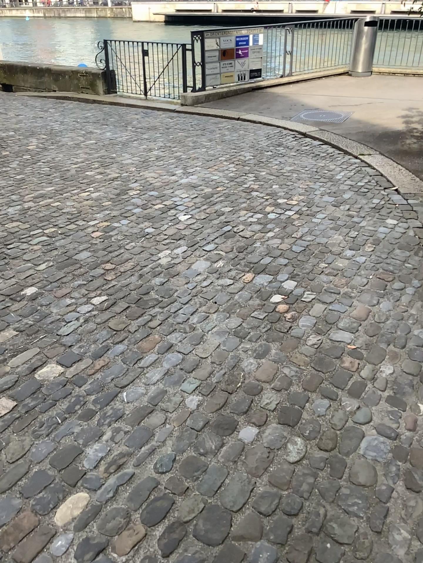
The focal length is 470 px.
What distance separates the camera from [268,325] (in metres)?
2.51

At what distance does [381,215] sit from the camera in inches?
155

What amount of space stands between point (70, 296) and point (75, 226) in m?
1.12

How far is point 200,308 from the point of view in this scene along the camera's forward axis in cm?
266

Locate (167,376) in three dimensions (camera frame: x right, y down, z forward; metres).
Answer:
(-0.20, 0.46, 2.15)

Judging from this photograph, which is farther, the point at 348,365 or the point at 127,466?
the point at 348,365

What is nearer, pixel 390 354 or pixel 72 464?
pixel 72 464

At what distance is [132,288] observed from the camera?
9.37 ft

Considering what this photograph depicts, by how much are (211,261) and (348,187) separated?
6.90ft

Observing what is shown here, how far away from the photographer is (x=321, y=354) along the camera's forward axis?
7.55ft

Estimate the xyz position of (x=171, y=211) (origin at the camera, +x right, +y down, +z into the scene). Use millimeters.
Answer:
(-329, -547, 3977)

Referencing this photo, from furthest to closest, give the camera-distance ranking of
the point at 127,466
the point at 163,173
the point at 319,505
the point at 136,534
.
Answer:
the point at 163,173 → the point at 127,466 → the point at 319,505 → the point at 136,534

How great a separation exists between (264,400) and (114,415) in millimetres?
635

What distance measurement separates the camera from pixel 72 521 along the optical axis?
152 centimetres

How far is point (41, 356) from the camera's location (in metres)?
2.27

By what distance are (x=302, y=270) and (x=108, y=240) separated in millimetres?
1448

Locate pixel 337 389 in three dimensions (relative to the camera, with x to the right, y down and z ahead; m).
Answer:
(0.56, 0.51, 2.08)

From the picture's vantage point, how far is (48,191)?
14.8ft

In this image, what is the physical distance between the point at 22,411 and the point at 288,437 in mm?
1100

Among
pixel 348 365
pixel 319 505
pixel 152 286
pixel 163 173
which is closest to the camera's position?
pixel 319 505

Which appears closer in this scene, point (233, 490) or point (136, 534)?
point (136, 534)

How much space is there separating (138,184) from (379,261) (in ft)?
8.11

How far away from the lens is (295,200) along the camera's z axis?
4.22 meters
